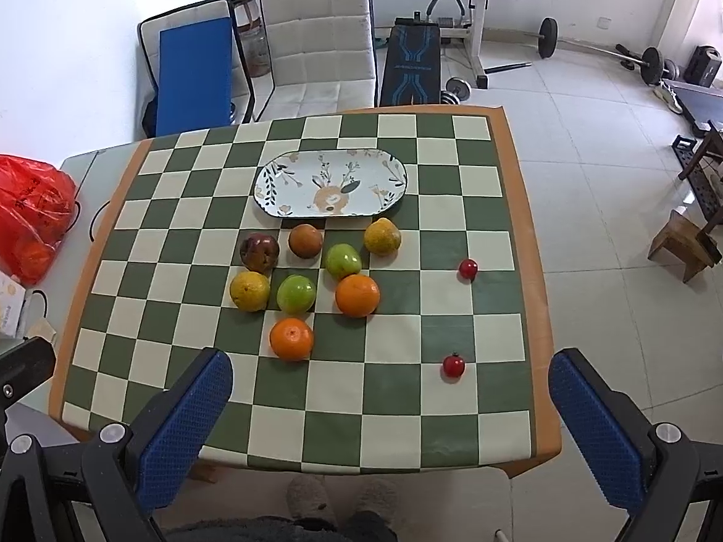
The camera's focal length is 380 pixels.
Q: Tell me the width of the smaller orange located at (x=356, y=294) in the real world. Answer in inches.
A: 2.6in
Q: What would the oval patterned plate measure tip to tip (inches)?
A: 11.1in
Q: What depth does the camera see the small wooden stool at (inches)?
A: 49.2in
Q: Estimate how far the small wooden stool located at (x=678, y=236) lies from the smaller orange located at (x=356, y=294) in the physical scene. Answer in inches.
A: 56.8in
